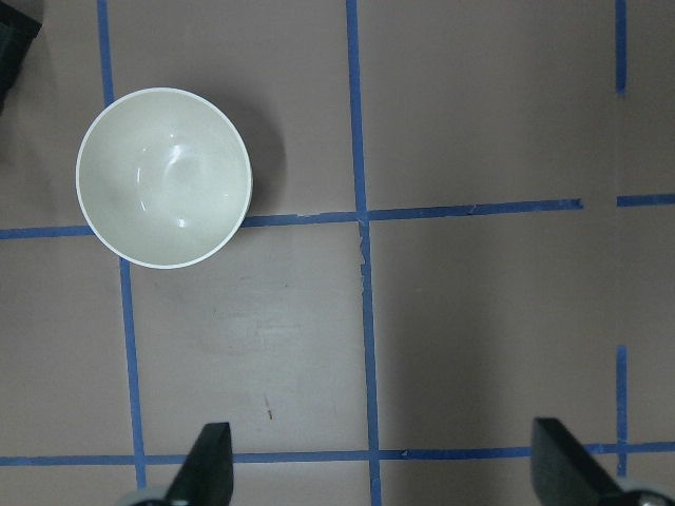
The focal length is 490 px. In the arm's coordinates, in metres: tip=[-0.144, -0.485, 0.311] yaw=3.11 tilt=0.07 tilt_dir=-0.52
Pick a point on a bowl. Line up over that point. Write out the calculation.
Bowl: at (165, 179)
Spot straight below the gripper: (373, 289)
Offset right in the image ~ -0.201 m
Offset up in the image ~ 0.110 m
Image right, in the arm's axes = (cos(yaw), sin(yaw)) = (cos(3.11), sin(3.11)) = (-1.000, 0.032)
Image up, in the arm's axes = (-sin(yaw), cos(yaw)) = (-0.032, -1.000)
Move = offset right * image right + offset up * image up = -0.201 * (-1.000, 0.032) + 0.110 * (-0.032, -1.000) = (0.197, -0.116) m
Target = tip + move = (-0.144, -0.485) + (0.197, -0.116) = (0.053, -0.601) m
Distance to move = sqrt(0.197**2 + (-0.116)**2) = 0.229 m
Lined up already (within 0.02 m)? 0.229 >= 0.02, so no
